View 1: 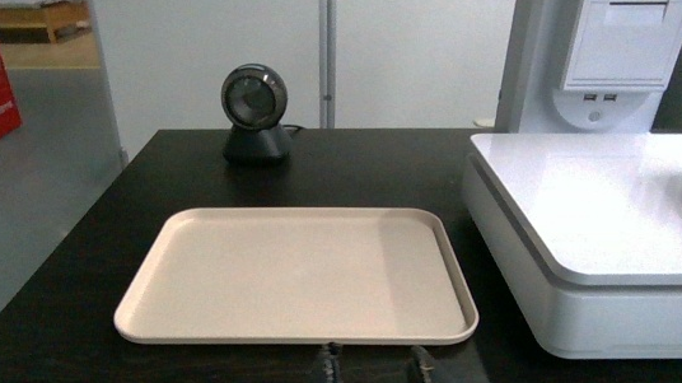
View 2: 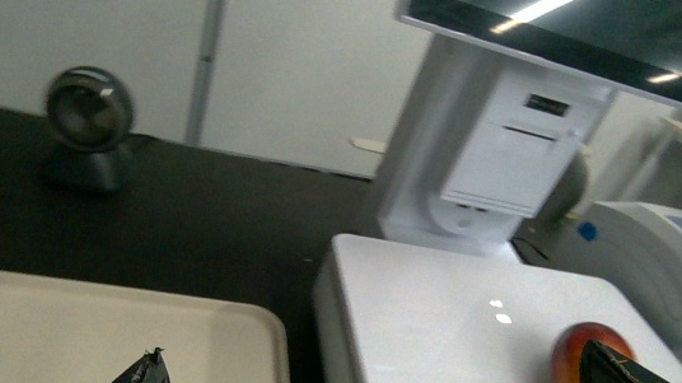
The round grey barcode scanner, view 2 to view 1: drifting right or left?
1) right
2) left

1

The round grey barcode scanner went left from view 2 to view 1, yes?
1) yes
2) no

2

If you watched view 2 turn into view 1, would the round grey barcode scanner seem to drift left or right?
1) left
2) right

2

